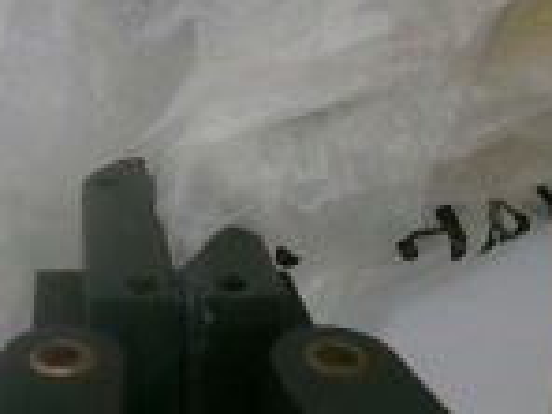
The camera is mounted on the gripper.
| the surface at (337, 397) camera distance | 3 inches. |
| lens-to-surface at (404, 76) distance | 5 inches. |
| the surface at (378, 400) depth estimate | 3 inches. |
| farther from viewpoint the surface at (113, 382) vs the surface at (139, 184) | The surface at (139, 184). |
| the surface at (389, 42) vs the surface at (494, 240) farther | The surface at (494, 240). |
